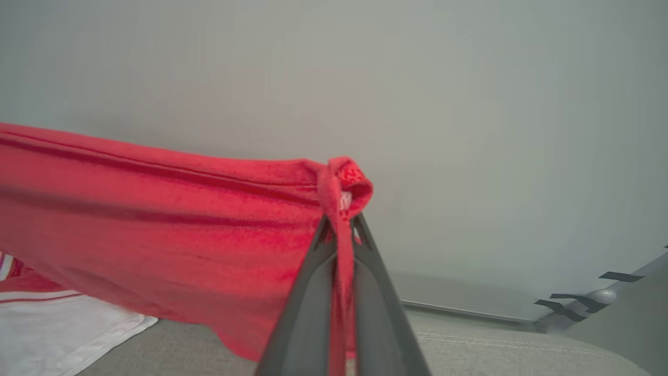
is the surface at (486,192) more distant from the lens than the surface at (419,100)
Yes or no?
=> yes
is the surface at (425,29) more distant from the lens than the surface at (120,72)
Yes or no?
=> no
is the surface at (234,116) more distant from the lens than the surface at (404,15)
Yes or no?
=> yes
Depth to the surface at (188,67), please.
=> Close to 0.240 m.
